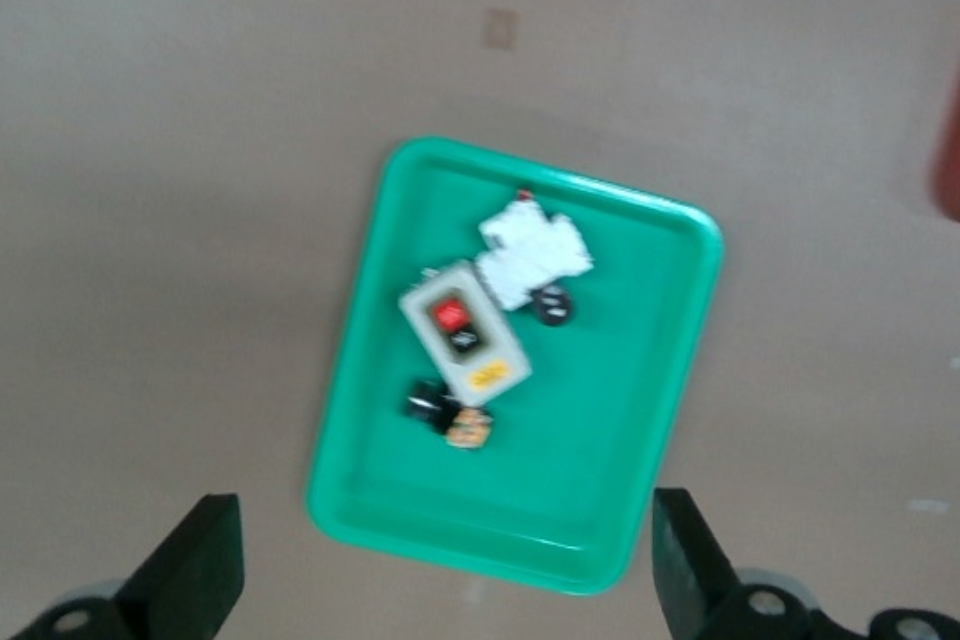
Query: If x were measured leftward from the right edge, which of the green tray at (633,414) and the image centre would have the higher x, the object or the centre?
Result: the centre
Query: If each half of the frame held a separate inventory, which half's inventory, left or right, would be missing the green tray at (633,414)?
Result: left
